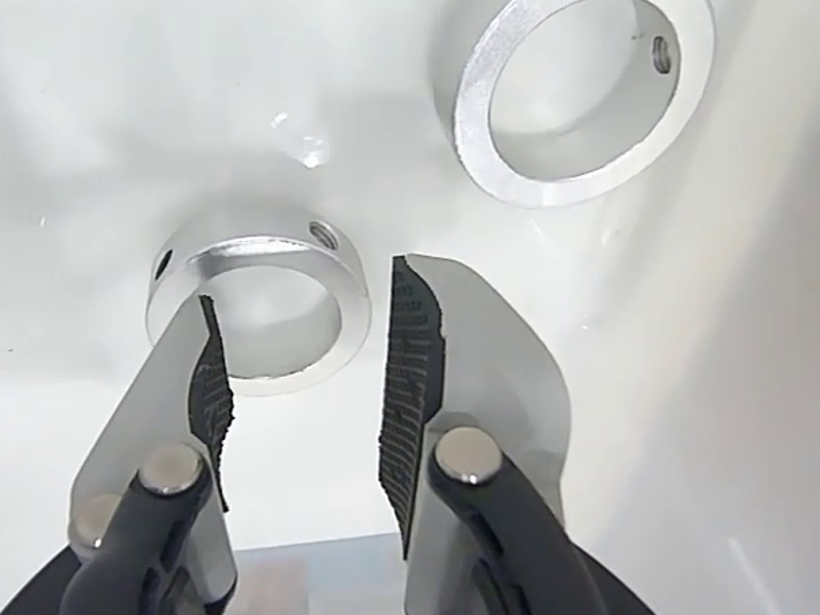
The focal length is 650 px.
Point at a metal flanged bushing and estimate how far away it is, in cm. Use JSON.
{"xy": [271, 323], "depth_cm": 16.8}
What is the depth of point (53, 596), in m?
0.08
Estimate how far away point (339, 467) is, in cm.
22.2
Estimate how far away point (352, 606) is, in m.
0.14
